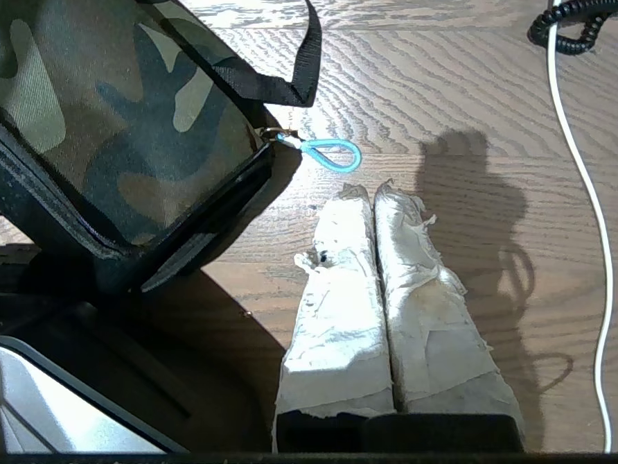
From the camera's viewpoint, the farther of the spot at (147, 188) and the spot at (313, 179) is the spot at (313, 179).
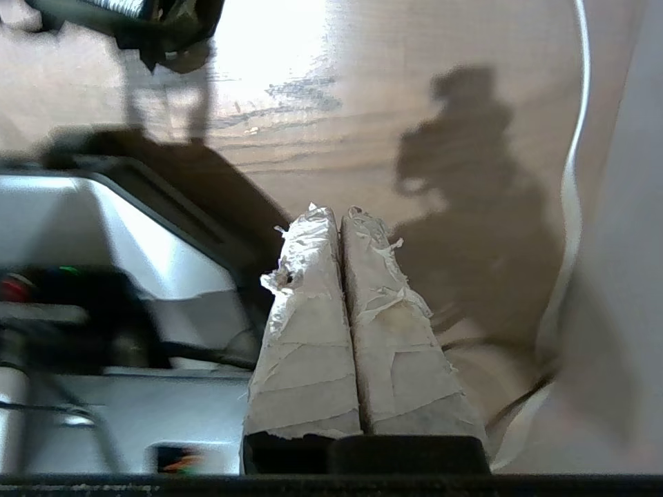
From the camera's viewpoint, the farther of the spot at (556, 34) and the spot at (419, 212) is the spot at (419, 212).
